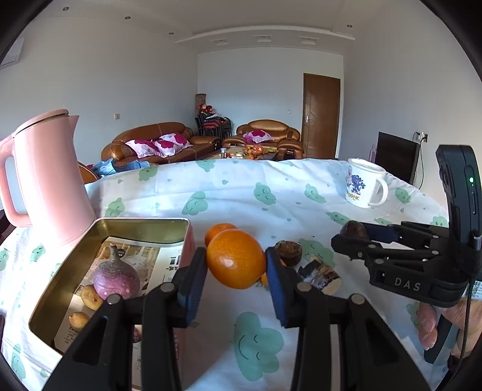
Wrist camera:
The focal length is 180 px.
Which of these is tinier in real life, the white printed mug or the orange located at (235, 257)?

orange

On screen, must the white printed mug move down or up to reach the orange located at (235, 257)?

down

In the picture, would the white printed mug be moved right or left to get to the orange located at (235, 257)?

left

